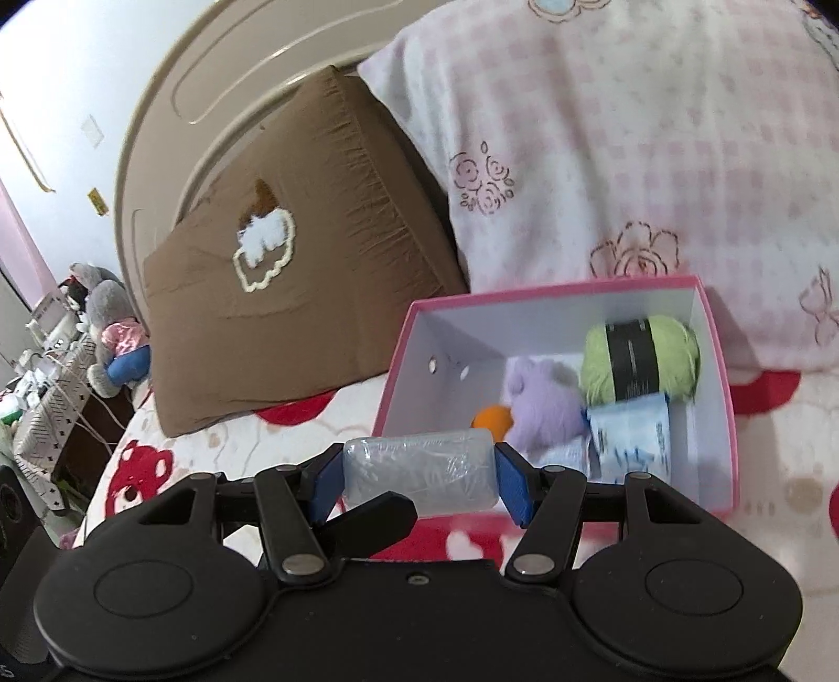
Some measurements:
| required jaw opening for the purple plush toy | 0.065m |
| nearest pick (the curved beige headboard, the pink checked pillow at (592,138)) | The pink checked pillow |
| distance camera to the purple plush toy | 0.329m |
